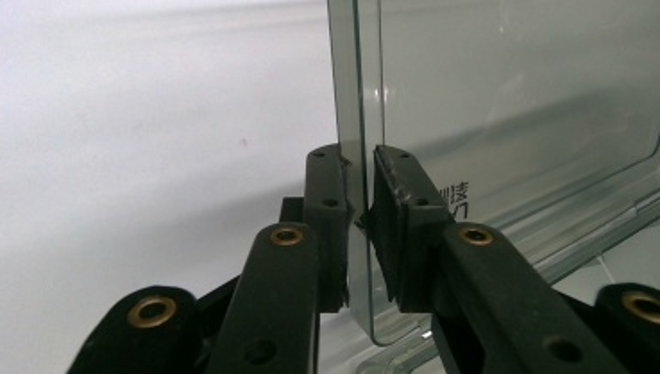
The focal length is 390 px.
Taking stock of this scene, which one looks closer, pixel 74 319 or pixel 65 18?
pixel 74 319

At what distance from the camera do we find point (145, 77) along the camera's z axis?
0.162 meters

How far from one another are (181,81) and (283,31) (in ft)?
0.194

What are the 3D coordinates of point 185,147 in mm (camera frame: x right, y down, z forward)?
(-58, -16, 157)

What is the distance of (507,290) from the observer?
0.061m

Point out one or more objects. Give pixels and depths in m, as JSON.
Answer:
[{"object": "lid", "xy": [508, 79], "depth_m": 0.162}]

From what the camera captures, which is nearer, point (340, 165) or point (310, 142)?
point (340, 165)

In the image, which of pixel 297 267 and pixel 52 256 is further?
pixel 52 256

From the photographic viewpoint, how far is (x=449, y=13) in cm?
14.1

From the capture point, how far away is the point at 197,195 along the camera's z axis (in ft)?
0.497

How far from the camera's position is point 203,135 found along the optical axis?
0.528 feet

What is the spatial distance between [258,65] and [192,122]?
1.73 inches

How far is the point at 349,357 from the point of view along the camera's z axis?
0.485 feet

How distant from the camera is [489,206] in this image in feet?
0.576

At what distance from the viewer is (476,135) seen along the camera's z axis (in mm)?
158

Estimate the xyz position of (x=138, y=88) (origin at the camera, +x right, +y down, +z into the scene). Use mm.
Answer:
(-79, -41, 159)

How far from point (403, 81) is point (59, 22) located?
143mm
